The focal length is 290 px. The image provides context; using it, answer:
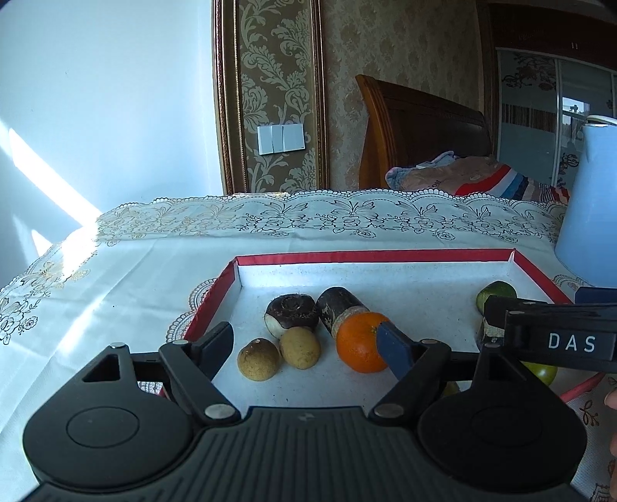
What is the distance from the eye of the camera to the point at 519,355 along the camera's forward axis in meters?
0.084

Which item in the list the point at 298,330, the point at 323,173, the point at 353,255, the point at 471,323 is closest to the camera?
the point at 298,330

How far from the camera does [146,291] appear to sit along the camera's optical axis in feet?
0.937

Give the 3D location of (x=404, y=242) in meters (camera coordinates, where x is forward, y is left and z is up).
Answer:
(0.373, -0.133, 0.019)

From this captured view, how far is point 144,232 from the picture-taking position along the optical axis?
444 millimetres

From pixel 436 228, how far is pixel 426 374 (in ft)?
1.267

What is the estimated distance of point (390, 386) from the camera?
17.7cm

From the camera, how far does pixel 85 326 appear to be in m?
0.227

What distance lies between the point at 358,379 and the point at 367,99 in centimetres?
114.7

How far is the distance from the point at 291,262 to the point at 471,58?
2.647m

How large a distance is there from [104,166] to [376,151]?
3.235ft

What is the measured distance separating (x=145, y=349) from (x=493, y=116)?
131.57 inches

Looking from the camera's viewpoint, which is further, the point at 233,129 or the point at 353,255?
the point at 233,129

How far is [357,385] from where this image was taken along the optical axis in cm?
18.0

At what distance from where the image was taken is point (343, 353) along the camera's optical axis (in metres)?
0.186

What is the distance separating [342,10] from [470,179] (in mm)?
937

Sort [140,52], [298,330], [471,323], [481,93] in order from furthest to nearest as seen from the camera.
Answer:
[481,93], [140,52], [471,323], [298,330]

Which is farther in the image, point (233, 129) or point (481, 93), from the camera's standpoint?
point (481, 93)

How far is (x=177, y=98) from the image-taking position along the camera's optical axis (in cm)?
65.4

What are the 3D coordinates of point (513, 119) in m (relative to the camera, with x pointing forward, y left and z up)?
(2.460, -2.452, 1.620)

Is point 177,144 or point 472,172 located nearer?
point 177,144

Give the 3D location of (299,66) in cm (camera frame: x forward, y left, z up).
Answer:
(80.6, 1.7, 62.8)

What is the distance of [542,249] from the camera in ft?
1.113
